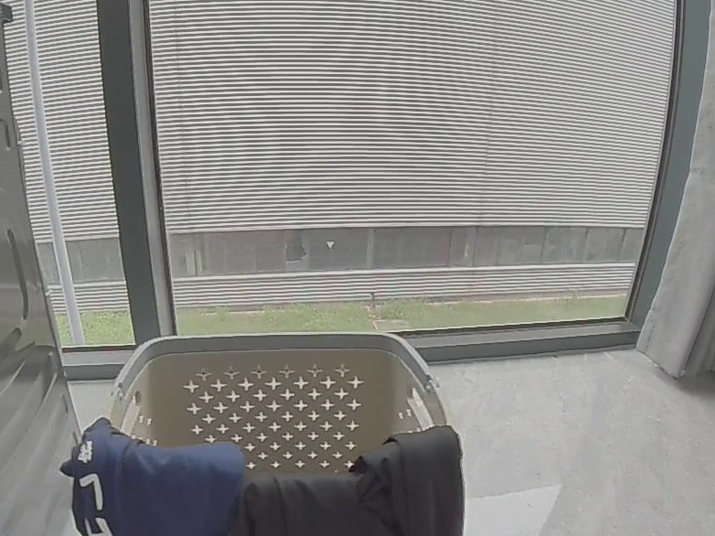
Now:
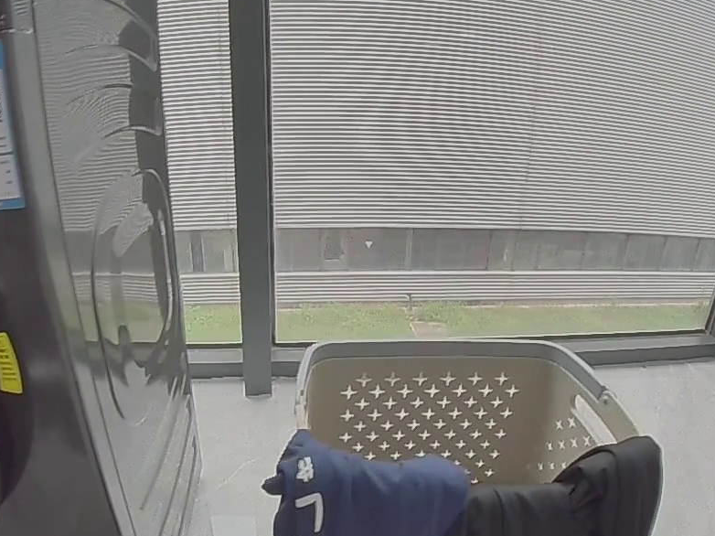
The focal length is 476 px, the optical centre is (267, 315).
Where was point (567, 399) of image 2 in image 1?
[405, 390]
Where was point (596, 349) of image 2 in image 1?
[513, 340]
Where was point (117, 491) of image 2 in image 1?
out of view
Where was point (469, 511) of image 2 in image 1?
[246, 497]
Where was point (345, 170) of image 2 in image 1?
[230, 174]
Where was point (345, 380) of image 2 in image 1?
[185, 374]
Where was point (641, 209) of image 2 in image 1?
[543, 199]
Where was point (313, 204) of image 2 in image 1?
[201, 208]
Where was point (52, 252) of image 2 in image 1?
out of view
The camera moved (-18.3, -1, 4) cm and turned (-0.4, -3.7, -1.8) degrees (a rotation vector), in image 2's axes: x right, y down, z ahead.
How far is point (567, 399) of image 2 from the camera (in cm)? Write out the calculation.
In image 1: (405, 390)
Lens distortion: too large to triangulate
Estimated depth ≈ 57.7 cm
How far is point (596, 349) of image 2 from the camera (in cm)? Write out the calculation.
In image 1: (513, 340)
Lens distortion: too large to triangulate
Estimated depth ≈ 117.9 cm
